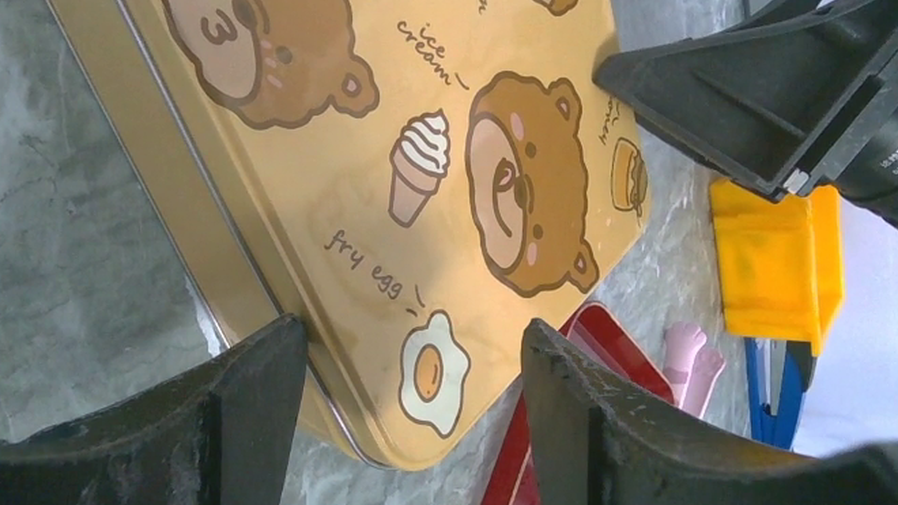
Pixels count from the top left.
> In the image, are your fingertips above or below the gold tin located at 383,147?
below
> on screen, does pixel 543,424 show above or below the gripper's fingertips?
below
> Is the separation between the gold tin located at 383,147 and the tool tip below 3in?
yes
